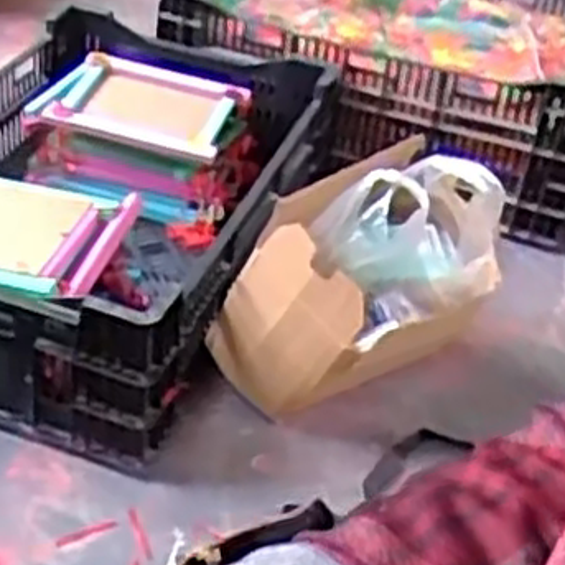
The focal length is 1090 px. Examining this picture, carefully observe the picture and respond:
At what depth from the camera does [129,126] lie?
1351 millimetres

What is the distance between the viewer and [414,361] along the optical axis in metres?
1.240

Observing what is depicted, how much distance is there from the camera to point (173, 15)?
58.03 inches

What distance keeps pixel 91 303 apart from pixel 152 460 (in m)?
0.190

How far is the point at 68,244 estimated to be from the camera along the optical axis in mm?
1060

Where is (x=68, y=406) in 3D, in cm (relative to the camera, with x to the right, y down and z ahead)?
(-20.5, 11.8, 104.8)

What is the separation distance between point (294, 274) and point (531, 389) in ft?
1.273

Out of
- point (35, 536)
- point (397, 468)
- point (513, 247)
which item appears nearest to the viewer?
point (35, 536)

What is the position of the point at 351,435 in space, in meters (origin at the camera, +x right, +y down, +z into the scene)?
(0.070, 0.155, 1.129)

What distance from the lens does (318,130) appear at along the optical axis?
55.64 inches

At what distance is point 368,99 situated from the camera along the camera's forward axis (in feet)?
4.678

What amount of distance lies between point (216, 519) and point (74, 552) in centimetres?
13.1

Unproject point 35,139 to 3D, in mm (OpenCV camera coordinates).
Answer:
(-323, -187, 1404)

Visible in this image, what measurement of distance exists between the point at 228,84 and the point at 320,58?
128mm

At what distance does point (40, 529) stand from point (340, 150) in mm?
683

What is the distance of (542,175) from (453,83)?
172mm

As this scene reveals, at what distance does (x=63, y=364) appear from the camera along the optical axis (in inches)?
40.45

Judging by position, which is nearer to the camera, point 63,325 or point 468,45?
point 63,325

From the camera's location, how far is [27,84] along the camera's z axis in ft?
4.636

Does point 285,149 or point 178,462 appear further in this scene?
point 285,149

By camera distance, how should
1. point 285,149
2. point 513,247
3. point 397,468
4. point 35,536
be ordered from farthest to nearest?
point 513,247 → point 285,149 → point 397,468 → point 35,536

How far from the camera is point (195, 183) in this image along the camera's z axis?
4.548ft

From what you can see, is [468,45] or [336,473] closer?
[336,473]
